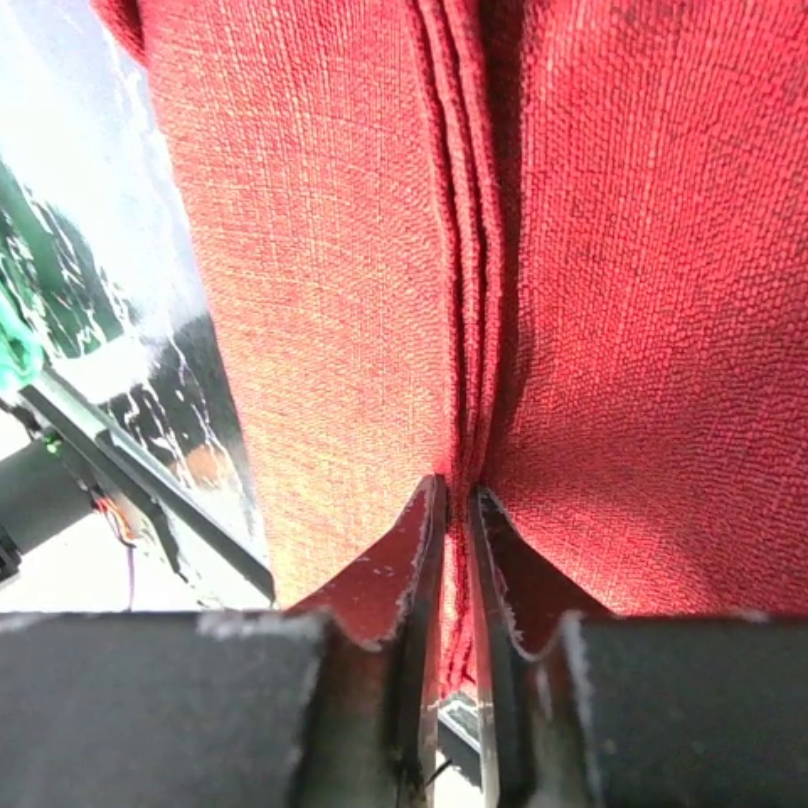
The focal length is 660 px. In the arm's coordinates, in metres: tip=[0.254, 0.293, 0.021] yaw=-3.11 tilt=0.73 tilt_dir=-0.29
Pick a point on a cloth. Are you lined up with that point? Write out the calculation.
Cloth: at (638, 268)
Spot straight below the gripper: (456, 497)
Error right in the picture ≈ 0.031 m
Error up in the picture ≈ 0.063 m
Picture right, in the arm's axes = (cos(yaw), sin(yaw)) = (cos(-3.11), sin(-3.11)) = (-1.000, -0.032)
Picture up, in the arm's axes = (-sin(yaw), cos(yaw)) = (0.032, -1.000)
Move = error right × picture right + error up × picture up = 0.031 × (-1.000, -0.032) + 0.063 × (0.032, -1.000) = (-0.029, -0.064) m
New position = tip + move = (0.254, 0.293) + (-0.029, -0.064) = (0.225, 0.229) m
Distance to move = √((-0.029)² + (-0.064)²) = 0.070 m
Lined up (within 0.02 m)? 0.070 ≥ 0.02, so no
